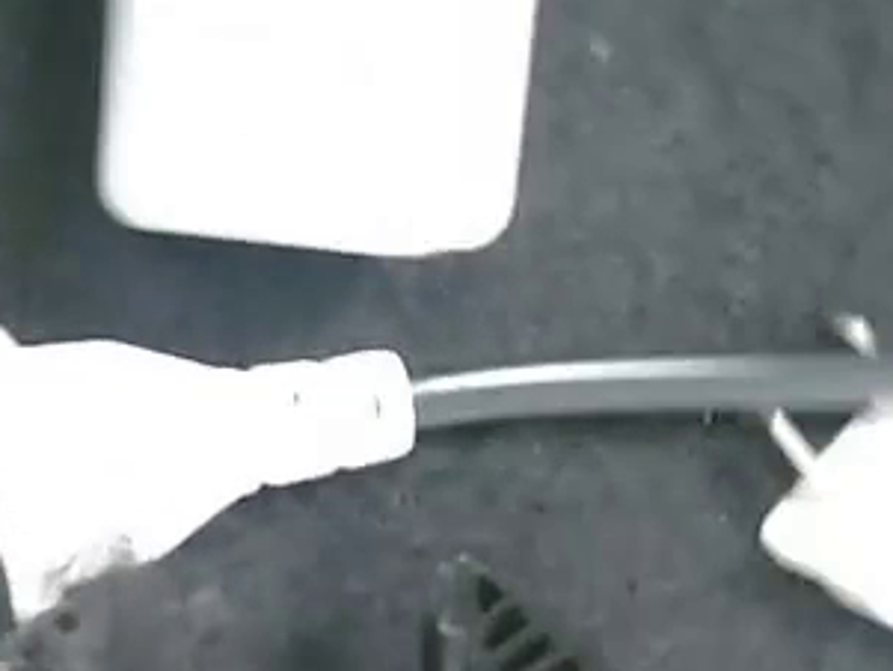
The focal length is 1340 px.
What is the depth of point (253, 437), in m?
0.12
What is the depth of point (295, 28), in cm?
9.9
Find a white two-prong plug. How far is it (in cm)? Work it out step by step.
Position in the image: (114, 449)
Edge pixels: (57, 344), (150, 560)
Apparent size = sqrt((150 - 57)^2 + (560 - 344)^2) = 235 px
Real size ≈ 2.2 cm
Depth = focal length * real size / apparent size = 1340 * 2.2 / 235 = 12.5 cm
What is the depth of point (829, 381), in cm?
14.4
